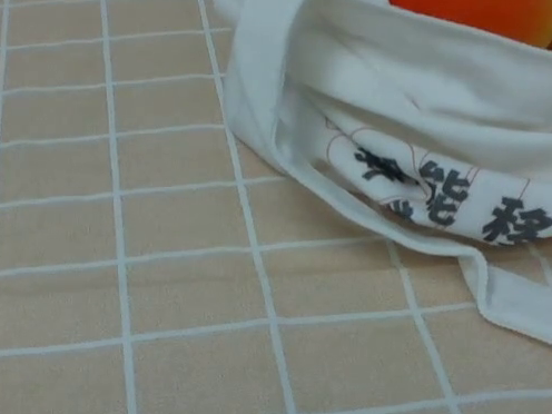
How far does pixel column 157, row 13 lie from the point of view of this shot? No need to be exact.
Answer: roughly 483 millimetres
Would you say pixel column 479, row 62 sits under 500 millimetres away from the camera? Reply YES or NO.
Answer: YES
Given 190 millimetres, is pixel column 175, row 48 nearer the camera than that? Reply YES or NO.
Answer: NO
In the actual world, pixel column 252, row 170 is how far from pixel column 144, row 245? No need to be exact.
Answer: roughly 57 millimetres
